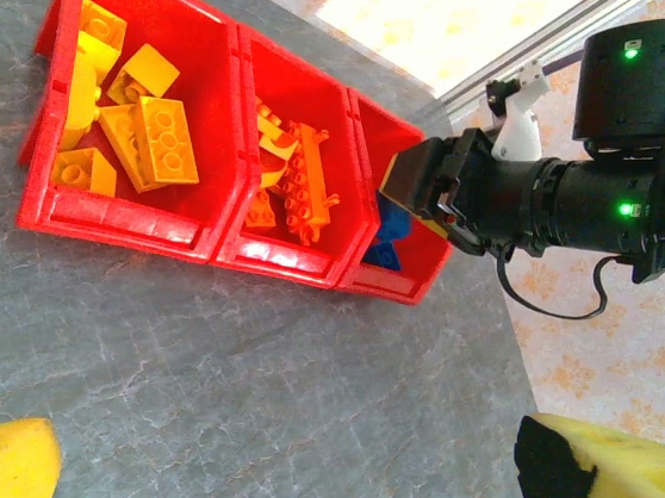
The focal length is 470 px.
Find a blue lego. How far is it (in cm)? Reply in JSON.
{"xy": [383, 254], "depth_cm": 47.1}
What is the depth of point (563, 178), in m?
0.289
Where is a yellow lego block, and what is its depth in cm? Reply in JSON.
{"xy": [147, 75], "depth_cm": 33.5}
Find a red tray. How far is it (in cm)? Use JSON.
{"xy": [385, 135], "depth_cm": 47.4}
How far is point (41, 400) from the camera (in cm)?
25.4
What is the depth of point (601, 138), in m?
0.265
